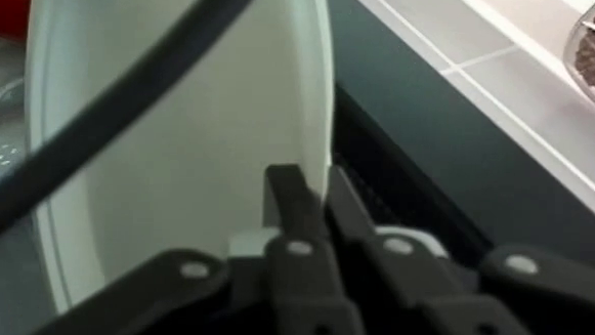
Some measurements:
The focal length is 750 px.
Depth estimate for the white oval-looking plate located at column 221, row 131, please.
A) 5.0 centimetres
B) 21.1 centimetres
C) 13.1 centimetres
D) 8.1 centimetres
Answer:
B)
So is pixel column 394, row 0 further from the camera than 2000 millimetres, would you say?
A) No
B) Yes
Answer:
A)
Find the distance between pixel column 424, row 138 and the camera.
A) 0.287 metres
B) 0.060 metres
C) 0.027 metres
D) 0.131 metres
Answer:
A)
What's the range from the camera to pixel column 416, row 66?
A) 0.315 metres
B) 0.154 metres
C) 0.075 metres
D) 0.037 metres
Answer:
A)
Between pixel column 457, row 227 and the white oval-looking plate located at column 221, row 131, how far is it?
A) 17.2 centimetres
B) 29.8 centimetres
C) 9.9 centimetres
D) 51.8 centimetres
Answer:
C)
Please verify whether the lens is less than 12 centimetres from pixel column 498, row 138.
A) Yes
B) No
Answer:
B)
